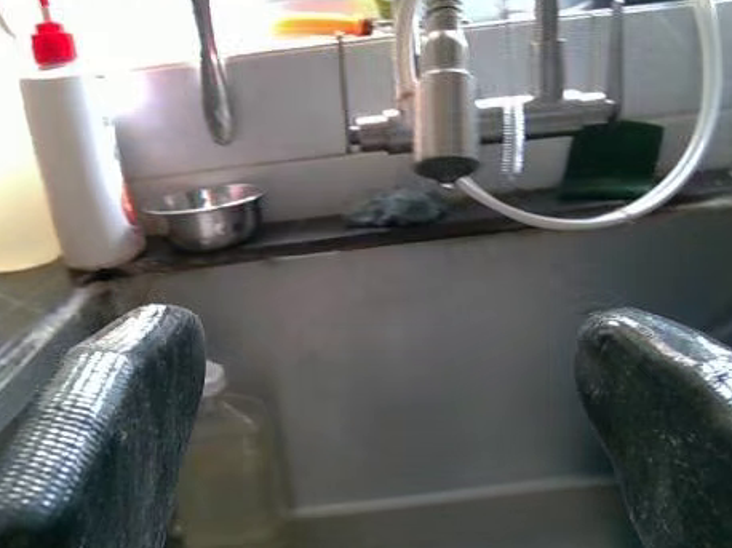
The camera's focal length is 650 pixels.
The actual distance between the surface at column 269, row 296 and the surface at column 512, row 278 is close to 0.173 m.
The actual distance between the surface at column 427, row 544 and the surface at column 274, row 45 is close to 0.390 m.
The actual distance between the surface at column 456, row 114 and the surface at column 243, row 409 is close to 0.282 m.
Between the surface at column 16, row 435 and the surface at column 274, row 45, the lens is nearest to the surface at column 16, row 435.
